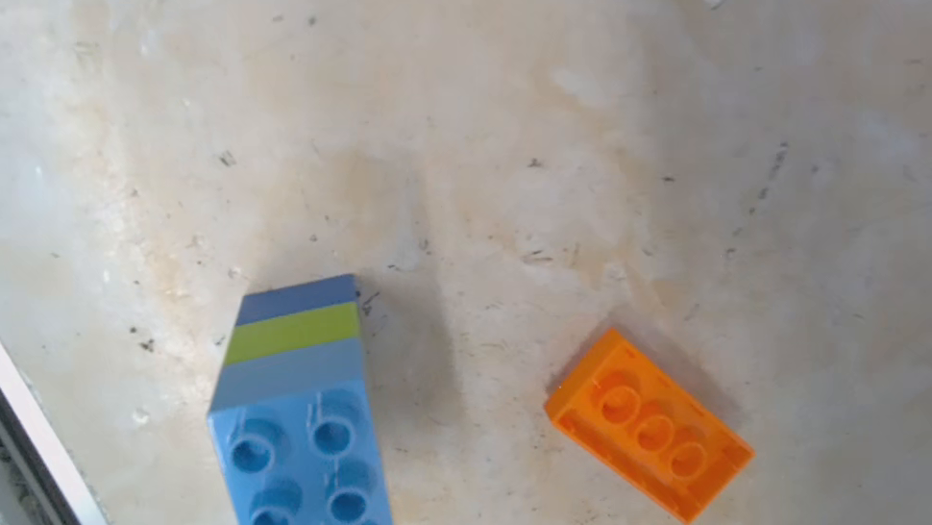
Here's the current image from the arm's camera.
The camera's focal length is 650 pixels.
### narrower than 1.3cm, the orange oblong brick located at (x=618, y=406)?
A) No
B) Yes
A

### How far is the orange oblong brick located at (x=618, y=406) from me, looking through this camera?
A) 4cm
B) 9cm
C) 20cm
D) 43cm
C

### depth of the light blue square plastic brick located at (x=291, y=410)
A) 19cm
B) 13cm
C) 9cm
B

